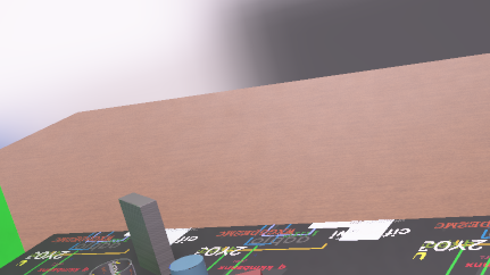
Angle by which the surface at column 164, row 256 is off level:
90 deg
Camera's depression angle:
14 deg
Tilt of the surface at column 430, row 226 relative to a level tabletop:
0 deg
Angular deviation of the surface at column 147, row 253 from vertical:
0 deg
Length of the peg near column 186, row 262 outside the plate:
3.8 cm
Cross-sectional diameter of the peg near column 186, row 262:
3.4 cm
